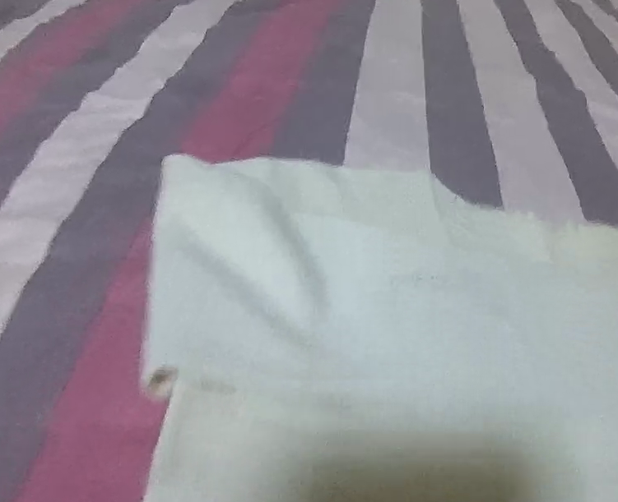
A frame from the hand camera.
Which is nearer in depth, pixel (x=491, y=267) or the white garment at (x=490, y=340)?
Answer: the white garment at (x=490, y=340)
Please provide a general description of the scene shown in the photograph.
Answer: A piece of pale, nearly white fabric lies partly folded on a larger striped cloth. The cloth beneath it has pink, grey and whitish stripes, and a dark shadow falls across the lower part of the pale fabric.
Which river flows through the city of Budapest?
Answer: The Danube
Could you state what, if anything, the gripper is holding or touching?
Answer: No gripper is visible in the photograph, so nothing can be seen being held or touched.
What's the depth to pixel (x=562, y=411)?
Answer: 24.9 cm
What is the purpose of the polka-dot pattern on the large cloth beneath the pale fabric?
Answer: The large cloth has stripes rather than polka dots.
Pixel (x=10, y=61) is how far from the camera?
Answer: 53.6 cm
